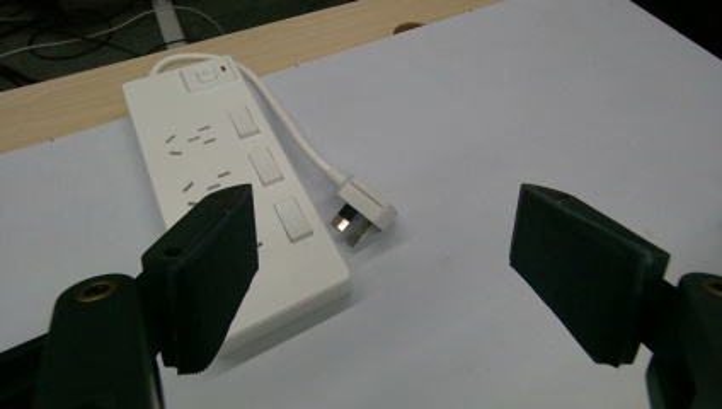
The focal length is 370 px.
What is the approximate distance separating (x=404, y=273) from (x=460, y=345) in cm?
5.4

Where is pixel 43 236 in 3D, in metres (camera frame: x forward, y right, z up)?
(0.237, -0.205, -0.020)

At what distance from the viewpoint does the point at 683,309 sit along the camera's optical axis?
64mm

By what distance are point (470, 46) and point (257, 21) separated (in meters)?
1.127

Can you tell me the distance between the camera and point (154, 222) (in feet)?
0.810

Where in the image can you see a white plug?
(363,215)

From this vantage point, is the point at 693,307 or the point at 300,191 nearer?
the point at 693,307

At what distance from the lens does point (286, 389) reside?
201mm

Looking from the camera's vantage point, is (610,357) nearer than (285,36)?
Yes

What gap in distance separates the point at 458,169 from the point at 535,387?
0.154 m

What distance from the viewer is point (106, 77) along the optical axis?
0.332 meters

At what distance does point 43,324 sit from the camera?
210 millimetres

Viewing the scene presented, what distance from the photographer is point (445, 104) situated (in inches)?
12.61

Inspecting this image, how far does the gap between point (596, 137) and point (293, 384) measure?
304mm

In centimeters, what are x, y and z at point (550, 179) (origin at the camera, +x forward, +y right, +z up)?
(28.6, 14.7, 1.9)

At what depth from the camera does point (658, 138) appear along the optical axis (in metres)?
0.316

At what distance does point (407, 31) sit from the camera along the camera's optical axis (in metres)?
0.369

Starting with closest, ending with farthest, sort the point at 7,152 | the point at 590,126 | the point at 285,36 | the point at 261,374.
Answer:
1. the point at 261,374
2. the point at 7,152
3. the point at 590,126
4. the point at 285,36
